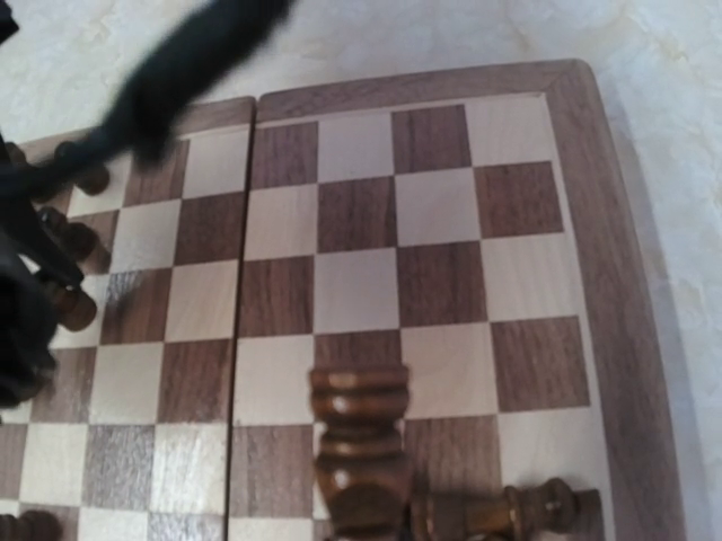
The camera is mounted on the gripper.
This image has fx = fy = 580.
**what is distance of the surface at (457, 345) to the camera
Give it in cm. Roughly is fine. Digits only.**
19

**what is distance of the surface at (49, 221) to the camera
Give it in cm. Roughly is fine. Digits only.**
21

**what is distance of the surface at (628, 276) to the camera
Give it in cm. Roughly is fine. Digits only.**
19

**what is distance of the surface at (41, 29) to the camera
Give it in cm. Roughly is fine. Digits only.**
35

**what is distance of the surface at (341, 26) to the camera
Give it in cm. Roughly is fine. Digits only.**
29

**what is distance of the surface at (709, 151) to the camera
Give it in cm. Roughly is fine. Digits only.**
22

